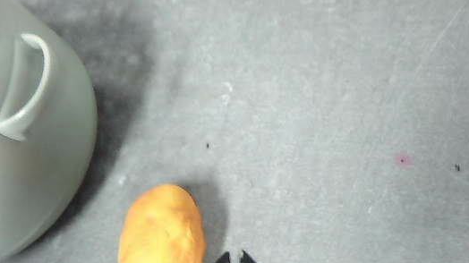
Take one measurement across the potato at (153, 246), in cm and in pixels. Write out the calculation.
Real size ≈ 6.4 cm
Edge pixels: (118, 243), (204, 252)
Size in the image = √((204 − 118)² + (252 − 243)²) = 86 px
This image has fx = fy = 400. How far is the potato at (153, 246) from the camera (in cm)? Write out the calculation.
Distance from the camera = focal length × real size ÷ size in the image = 400 × 6.4 ÷ 86 = 29.8 cm
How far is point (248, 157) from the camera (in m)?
0.342
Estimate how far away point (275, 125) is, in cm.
34.2
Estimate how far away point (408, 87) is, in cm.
31.7
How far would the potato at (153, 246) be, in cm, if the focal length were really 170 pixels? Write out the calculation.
Distance from the camera = focal length × real size ÷ size in the image = 170 × 6.4 ÷ 86 = 12.7 cm
